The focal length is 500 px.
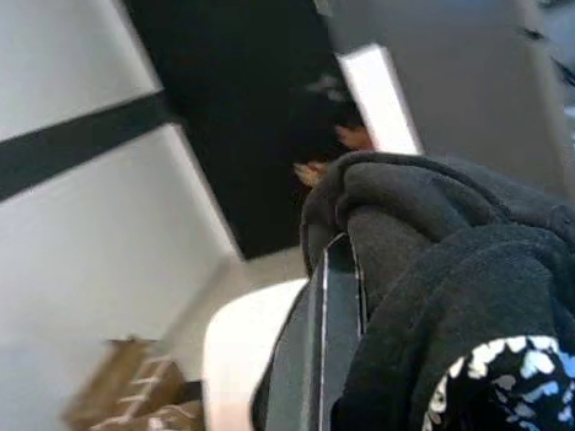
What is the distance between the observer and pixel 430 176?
0.10 m

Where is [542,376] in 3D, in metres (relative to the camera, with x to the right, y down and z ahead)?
(0.032, 0.020, 0.061)

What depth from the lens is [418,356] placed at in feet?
0.21

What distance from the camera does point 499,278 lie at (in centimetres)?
6.4

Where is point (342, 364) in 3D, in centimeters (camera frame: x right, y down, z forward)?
(0.8, 2.0, 6.9)

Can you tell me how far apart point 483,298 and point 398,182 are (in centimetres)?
3.7

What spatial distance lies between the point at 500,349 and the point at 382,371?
1.5 centimetres

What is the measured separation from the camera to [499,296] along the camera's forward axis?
0.207ft

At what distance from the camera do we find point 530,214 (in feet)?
0.31

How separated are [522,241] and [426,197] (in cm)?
2.6

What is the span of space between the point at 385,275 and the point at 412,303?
1.6 cm

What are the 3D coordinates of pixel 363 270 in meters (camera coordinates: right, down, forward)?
(0.013, 0.009, 0.086)

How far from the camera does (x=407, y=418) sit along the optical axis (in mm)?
63

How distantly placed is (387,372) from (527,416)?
0.061 ft

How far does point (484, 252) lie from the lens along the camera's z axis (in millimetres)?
68

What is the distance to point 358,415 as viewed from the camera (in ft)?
0.21

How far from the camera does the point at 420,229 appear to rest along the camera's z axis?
0.291ft
